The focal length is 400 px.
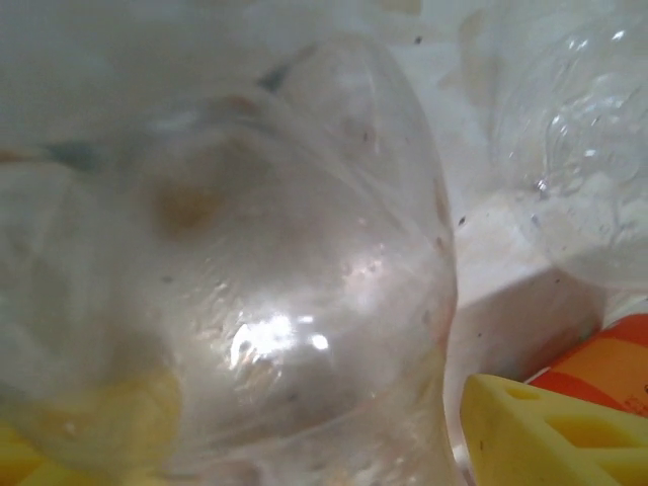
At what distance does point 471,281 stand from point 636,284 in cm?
9.9

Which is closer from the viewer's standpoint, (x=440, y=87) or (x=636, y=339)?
(x=440, y=87)

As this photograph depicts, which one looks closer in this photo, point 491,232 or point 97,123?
point 97,123

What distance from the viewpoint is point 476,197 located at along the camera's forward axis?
0.12 metres

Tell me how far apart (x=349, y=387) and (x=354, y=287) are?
0.03m

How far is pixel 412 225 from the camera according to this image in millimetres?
110

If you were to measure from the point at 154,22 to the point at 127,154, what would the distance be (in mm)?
24

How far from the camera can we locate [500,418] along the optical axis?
76 millimetres

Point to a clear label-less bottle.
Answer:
[284, 304]

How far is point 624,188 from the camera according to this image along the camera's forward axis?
0.14 m

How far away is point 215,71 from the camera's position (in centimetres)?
7.7

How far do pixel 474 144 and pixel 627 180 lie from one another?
76 millimetres

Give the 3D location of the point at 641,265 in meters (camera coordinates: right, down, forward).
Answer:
(0.138, 0.008, 0.167)

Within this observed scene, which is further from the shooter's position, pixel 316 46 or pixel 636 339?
pixel 636 339

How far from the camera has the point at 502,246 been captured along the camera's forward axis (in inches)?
5.07

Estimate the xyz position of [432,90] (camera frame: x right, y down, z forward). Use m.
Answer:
(0.028, -0.038, 0.097)

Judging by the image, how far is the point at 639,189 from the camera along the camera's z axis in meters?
0.15

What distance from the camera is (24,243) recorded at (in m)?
0.07
